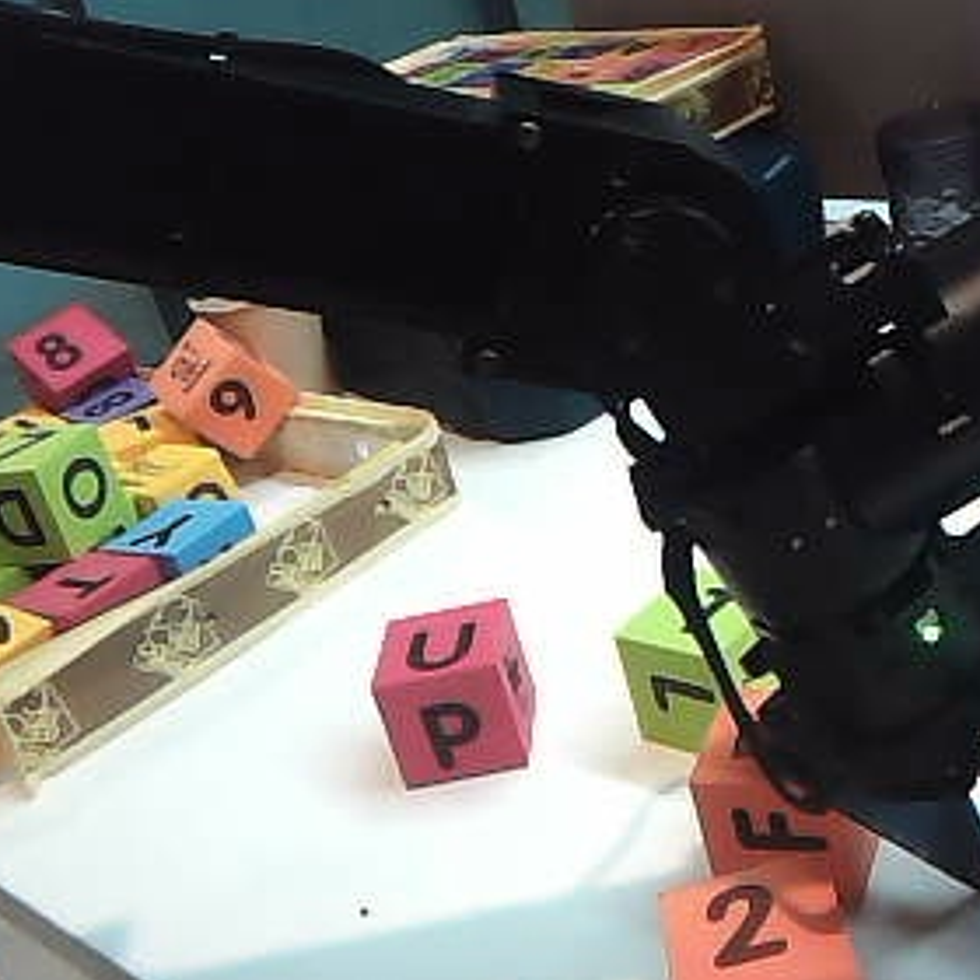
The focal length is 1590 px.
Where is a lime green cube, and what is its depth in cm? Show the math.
Location: (43, 498)
Endpoints: (17, 435), (69, 558)
Apparent size = √((69 − 17)² + (558 − 435)²) = 134 px
Actual size ≈ 6.4 cm
Distance from the camera = focal length × actual size / apparent size = 1590 × 6.4 / 134 = 75.9 cm
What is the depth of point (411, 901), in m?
0.570
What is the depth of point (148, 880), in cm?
61.5
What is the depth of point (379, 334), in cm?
93.9
